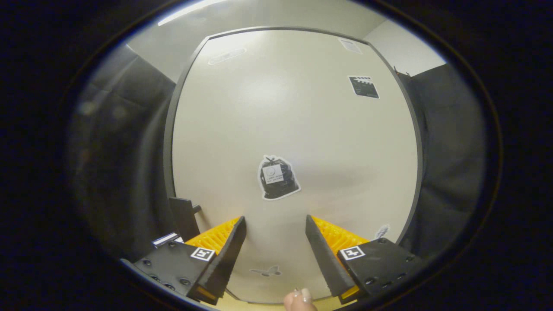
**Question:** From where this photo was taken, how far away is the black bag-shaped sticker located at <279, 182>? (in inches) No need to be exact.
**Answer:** approximately 6 in

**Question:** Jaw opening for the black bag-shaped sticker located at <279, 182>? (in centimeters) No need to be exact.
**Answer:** approximately 4 cm

